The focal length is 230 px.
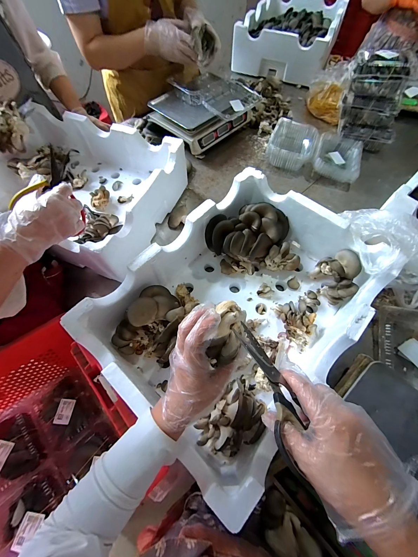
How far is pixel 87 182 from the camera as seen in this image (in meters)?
0.802

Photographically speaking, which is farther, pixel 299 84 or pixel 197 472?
pixel 299 84

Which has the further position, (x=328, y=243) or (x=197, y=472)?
(x=328, y=243)

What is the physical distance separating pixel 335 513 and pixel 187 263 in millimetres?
530

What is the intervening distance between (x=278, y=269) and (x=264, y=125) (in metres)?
0.763

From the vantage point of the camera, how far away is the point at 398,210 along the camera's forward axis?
0.554 meters

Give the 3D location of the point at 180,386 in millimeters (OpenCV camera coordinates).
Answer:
(-39, 146, 312)

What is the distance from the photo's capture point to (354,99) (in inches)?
32.26

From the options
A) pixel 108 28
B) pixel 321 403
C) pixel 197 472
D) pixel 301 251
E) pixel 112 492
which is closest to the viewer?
pixel 321 403

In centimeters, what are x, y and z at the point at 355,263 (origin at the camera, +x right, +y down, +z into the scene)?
(33.9, -3.4, 53.2)

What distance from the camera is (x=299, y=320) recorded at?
519 mm

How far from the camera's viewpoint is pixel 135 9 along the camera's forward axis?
79.2 centimetres

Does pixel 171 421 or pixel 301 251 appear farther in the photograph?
pixel 301 251

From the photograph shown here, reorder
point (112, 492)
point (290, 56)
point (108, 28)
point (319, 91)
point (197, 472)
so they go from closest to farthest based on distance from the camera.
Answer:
point (112, 492), point (197, 472), point (108, 28), point (319, 91), point (290, 56)

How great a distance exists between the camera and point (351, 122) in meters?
0.895

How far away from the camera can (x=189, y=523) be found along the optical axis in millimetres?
388

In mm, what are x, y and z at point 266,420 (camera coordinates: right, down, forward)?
(66, 162, 263)

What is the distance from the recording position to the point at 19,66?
0.740 metres

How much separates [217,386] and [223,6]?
2.567 metres

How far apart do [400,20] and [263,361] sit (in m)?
1.740

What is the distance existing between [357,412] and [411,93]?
4.475ft

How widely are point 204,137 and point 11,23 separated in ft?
2.173

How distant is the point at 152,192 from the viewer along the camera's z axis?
60.7 centimetres
